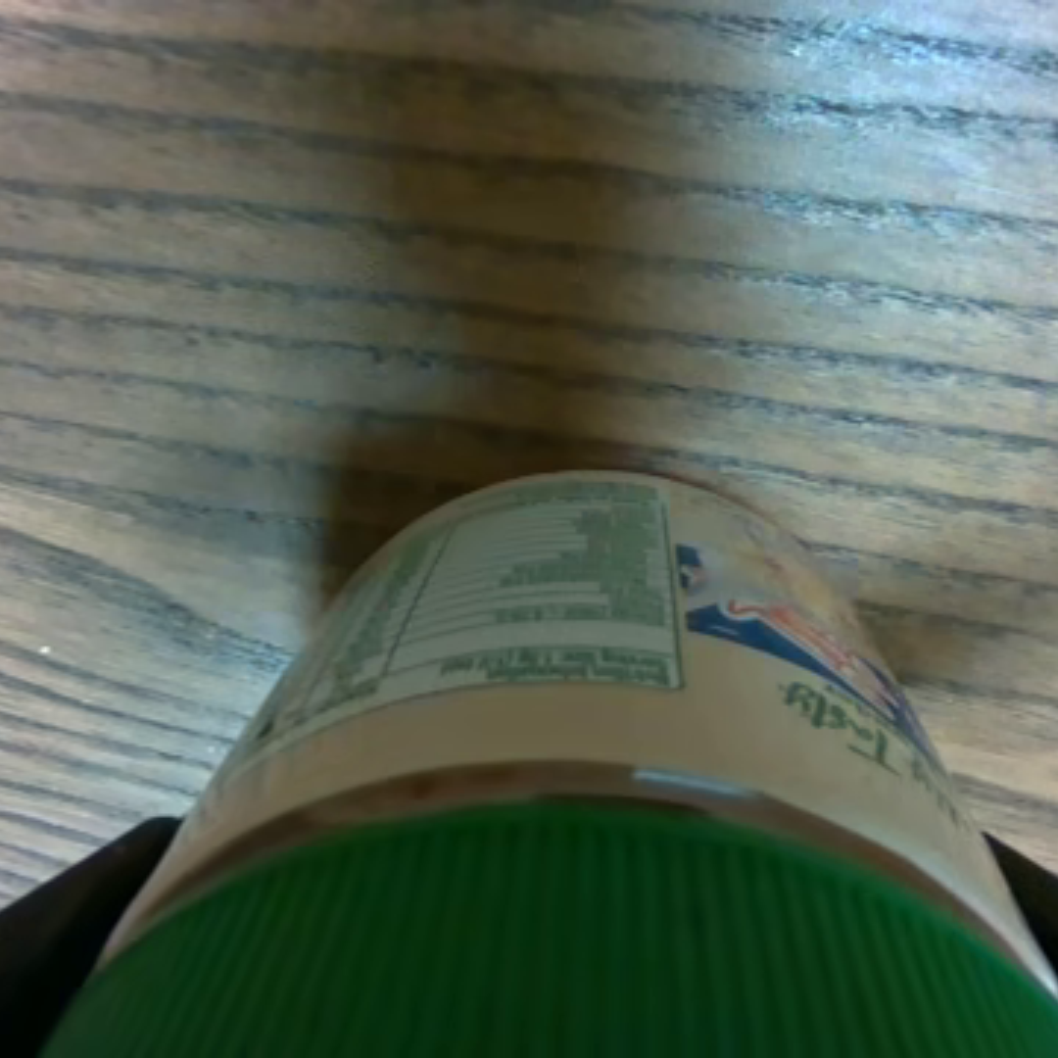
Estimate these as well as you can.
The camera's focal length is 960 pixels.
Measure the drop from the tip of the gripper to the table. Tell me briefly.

The tips are 1.0 inches up.

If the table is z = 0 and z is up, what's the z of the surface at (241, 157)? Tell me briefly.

Its height is 0.0 inches.

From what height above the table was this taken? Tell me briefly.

It's 4.0 inches up.

